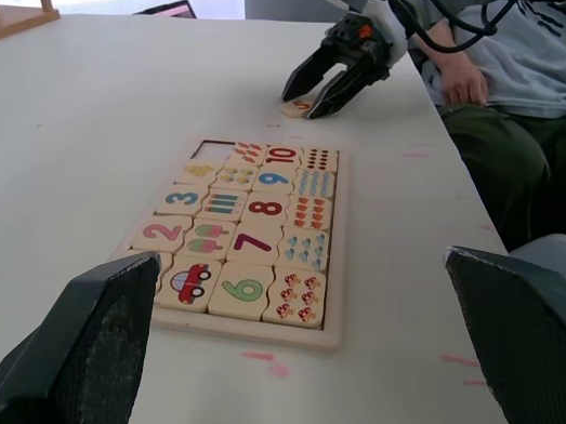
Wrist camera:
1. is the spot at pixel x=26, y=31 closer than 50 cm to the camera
no
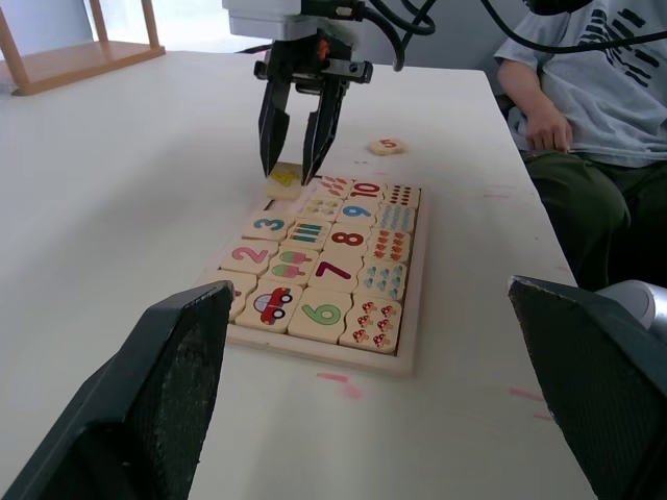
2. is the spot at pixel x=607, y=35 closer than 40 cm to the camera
no
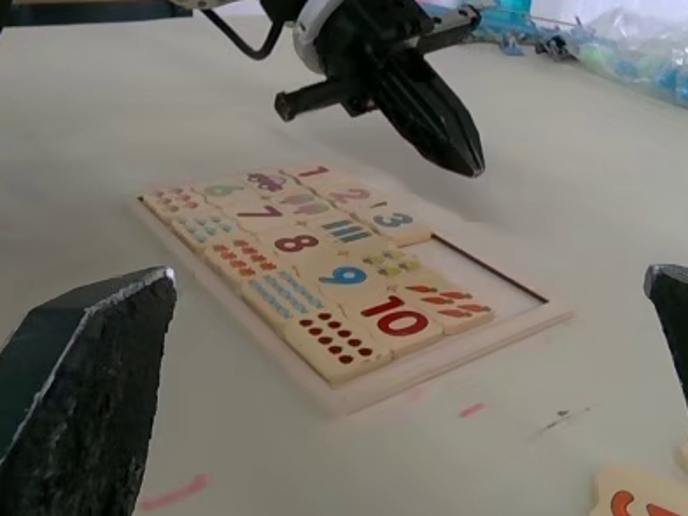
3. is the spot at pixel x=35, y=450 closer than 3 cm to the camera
no
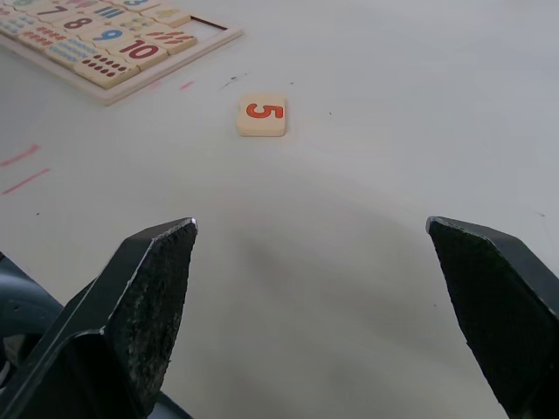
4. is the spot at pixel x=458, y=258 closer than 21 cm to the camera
yes
